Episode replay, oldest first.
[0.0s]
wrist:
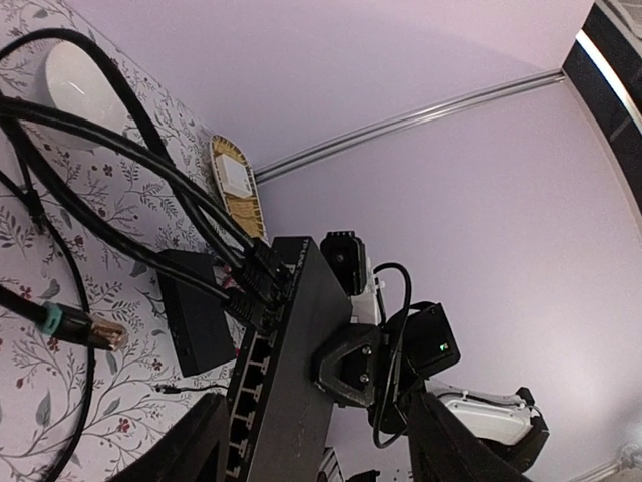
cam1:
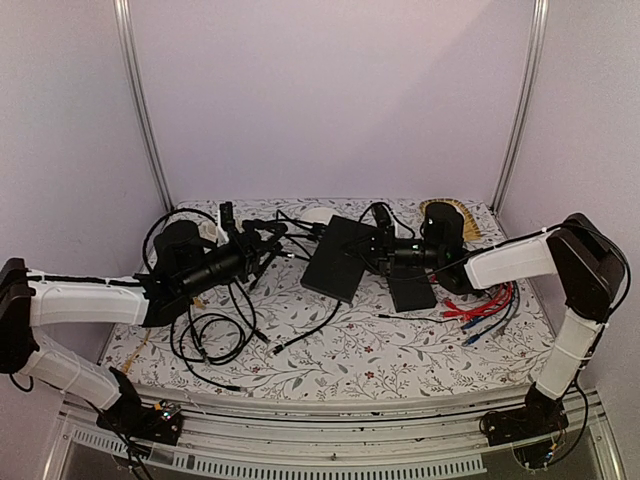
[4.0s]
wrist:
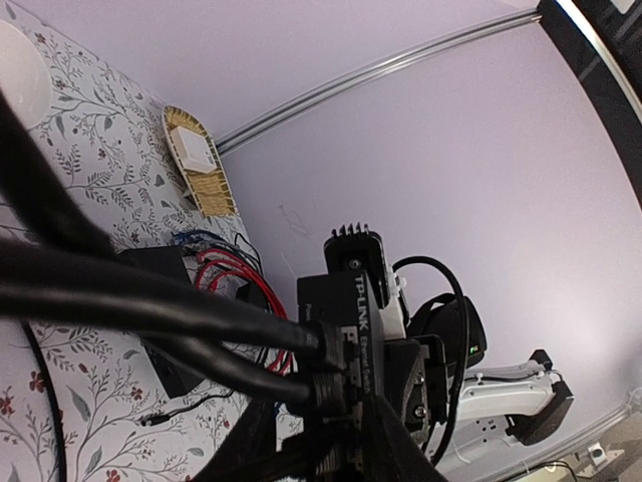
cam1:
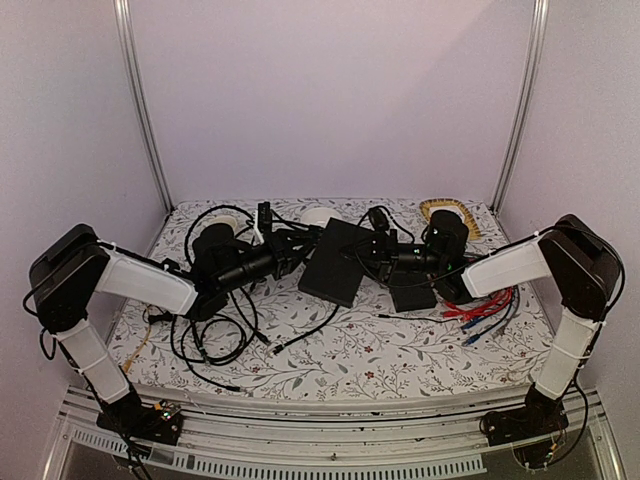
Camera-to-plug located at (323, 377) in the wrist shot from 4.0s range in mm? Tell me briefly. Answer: About 82 millimetres.
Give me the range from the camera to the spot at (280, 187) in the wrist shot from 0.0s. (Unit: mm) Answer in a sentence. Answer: I'd say 926 millimetres.
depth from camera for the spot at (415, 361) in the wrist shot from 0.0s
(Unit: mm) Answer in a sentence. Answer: I'd say 319 millimetres.
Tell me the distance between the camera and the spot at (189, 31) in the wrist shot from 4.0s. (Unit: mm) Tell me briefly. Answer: Maybe 452 millimetres.
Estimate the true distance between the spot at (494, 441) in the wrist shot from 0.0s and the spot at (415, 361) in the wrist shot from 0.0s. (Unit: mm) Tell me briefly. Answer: roughly 226 millimetres
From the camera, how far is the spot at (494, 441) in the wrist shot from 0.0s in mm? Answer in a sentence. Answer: I'd estimate 376 millimetres.
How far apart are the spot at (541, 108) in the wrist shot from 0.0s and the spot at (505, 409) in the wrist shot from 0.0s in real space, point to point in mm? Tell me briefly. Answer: 808 millimetres
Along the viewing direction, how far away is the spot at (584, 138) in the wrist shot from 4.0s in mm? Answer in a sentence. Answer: It's 654 millimetres away.
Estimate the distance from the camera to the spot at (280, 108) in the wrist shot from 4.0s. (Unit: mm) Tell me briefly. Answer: About 790 millimetres.
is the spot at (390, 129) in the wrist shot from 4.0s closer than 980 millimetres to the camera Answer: Yep.
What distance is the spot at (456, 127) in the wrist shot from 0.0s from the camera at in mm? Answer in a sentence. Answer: It's about 830 millimetres away.
